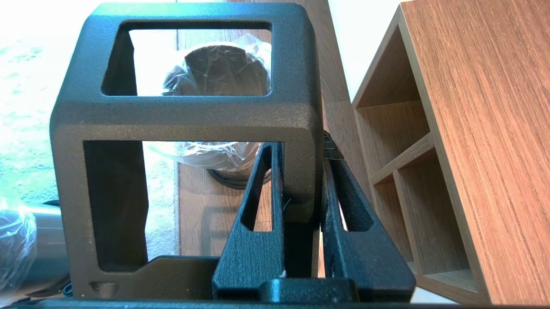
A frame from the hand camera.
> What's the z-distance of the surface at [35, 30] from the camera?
34.5 in
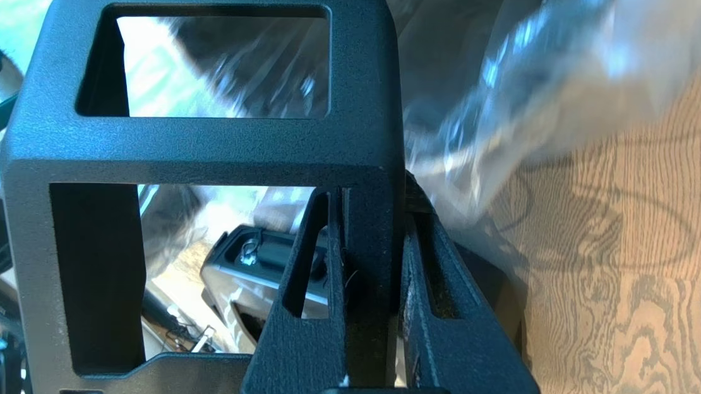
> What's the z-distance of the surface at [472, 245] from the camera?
25.6 in
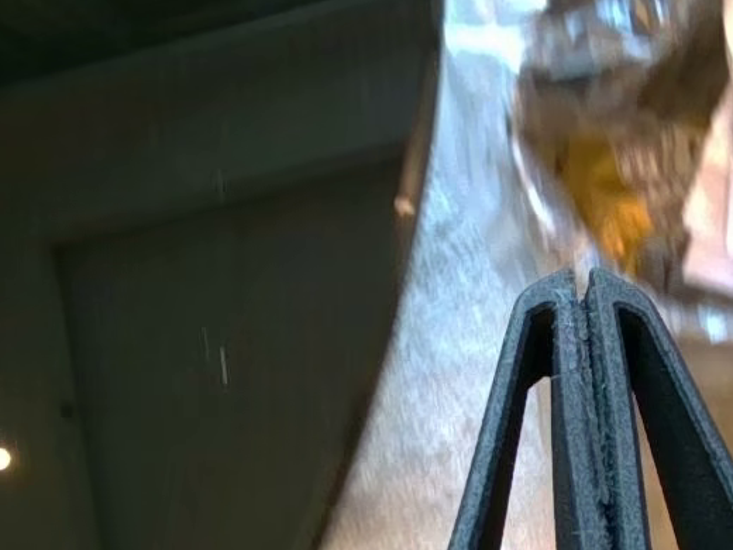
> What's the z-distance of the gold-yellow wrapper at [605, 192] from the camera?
21.3 in
